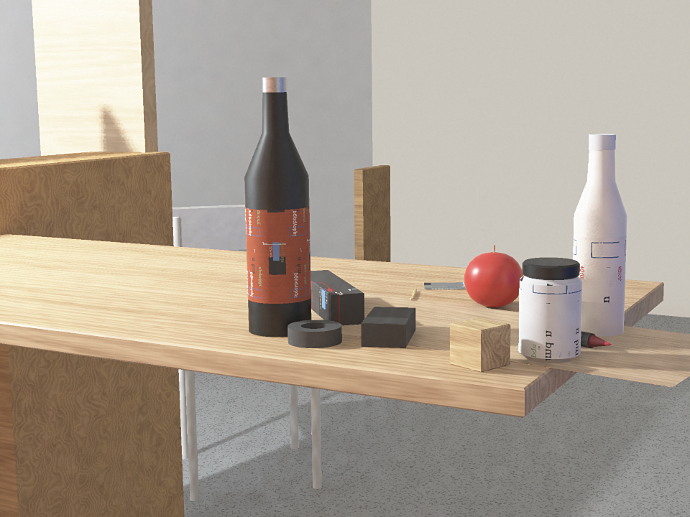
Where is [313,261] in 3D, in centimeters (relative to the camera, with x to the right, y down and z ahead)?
(-5.3, 0.4, 179.1)

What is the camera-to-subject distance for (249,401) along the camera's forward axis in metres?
4.214

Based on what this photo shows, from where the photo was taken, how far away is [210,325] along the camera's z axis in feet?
4.299

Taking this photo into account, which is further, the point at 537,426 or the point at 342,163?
the point at 342,163

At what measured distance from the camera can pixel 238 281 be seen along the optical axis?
5.269ft

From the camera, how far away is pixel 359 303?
130.0cm

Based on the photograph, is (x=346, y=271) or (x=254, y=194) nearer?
(x=254, y=194)

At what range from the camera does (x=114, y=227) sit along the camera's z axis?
97.55 inches

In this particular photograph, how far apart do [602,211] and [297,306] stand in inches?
14.50

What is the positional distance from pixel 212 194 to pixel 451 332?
423.0cm

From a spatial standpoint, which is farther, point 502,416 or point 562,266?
point 502,416

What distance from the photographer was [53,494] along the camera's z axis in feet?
7.728

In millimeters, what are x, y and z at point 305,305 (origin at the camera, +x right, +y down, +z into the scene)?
(-46, 56, 1256)

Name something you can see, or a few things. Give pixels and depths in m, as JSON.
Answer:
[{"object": "box", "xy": [389, 327], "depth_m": 1.181}]

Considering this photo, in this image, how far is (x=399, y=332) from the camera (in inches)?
46.45

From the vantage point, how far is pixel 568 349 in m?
1.104

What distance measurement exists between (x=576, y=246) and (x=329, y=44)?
4979 mm

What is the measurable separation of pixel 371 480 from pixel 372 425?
21.87 inches
